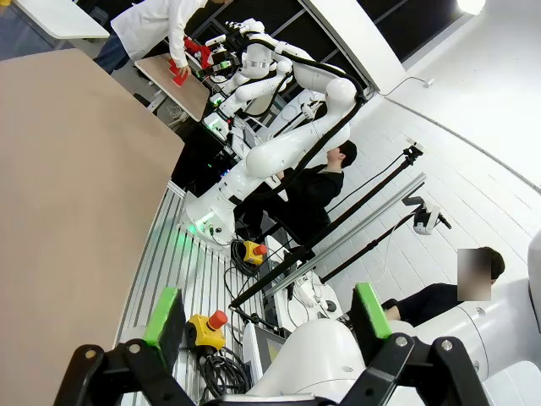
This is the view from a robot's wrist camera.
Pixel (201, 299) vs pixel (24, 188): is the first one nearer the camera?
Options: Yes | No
No
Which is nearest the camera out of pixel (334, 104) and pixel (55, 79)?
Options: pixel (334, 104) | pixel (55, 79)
pixel (55, 79)
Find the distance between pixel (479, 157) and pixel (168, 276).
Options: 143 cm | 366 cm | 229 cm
229 cm
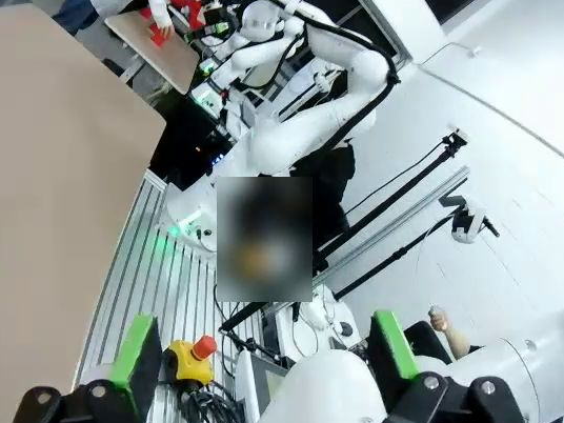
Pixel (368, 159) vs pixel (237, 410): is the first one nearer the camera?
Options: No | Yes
No
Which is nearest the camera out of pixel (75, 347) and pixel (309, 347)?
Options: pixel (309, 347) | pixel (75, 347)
pixel (75, 347)
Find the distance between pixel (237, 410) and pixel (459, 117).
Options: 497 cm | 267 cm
267 cm
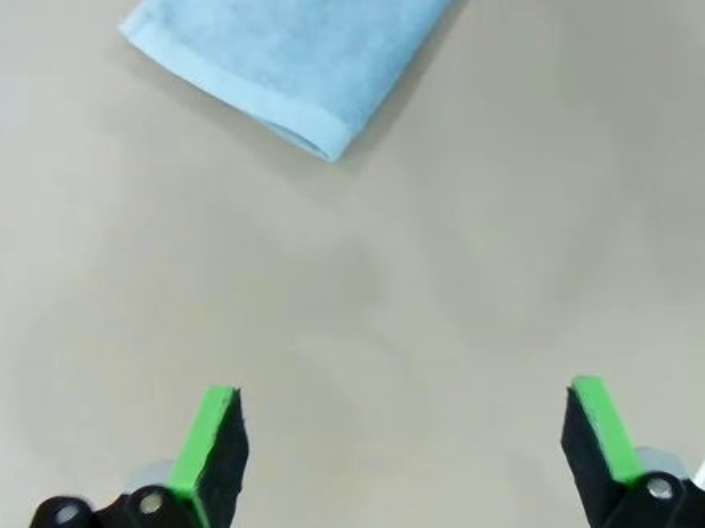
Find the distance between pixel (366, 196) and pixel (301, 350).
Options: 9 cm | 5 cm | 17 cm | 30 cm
9 cm
